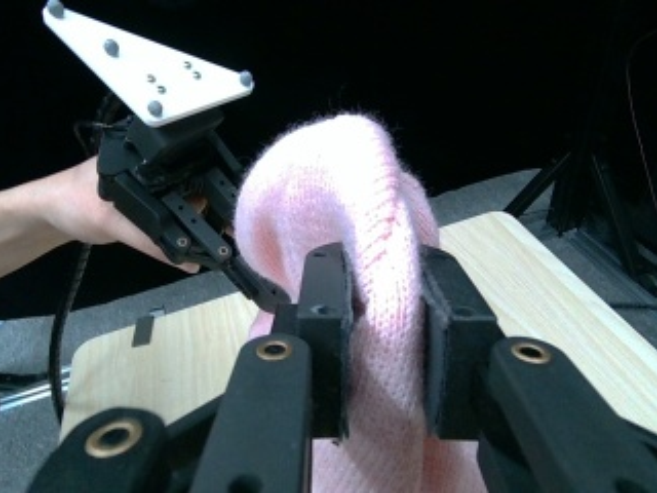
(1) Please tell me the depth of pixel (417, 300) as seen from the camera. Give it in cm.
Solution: 8.4 cm from the camera.
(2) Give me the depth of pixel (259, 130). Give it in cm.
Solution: 108.6 cm, roughly.
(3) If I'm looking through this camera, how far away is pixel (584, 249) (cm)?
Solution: Approximately 146.5 cm.
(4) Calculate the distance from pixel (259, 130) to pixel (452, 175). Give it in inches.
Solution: Somewhere around 25.1 in.
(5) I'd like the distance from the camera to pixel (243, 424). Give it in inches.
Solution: Maybe 2.1 in.
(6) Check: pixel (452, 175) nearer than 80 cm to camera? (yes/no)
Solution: no
